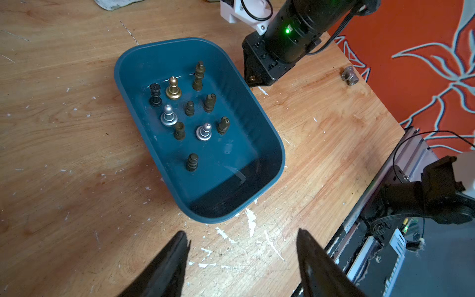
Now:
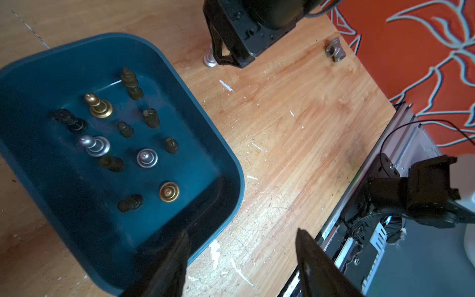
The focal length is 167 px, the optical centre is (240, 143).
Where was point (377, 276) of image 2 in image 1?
[399, 279]
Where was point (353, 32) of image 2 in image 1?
[363, 65]
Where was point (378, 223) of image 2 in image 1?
[397, 229]
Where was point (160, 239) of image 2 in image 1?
[208, 200]
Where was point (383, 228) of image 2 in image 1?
[402, 235]
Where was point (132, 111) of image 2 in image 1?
[193, 98]
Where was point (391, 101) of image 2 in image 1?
[400, 124]
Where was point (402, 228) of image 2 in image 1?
[420, 238]
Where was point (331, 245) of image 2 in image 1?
[353, 240]
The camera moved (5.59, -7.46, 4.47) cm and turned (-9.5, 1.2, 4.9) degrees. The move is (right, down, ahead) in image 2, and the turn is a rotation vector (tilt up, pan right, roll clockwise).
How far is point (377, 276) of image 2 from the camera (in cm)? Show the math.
Match in image 1: (399, 279)
Lens distortion: small, but non-square pixels can throw off triangulation
Estimated depth: about 31.5 cm
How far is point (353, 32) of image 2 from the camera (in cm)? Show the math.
Match in image 1: (363, 65)
Lens distortion: small, but non-square pixels can throw off triangulation
Estimated depth: about 48.8 cm
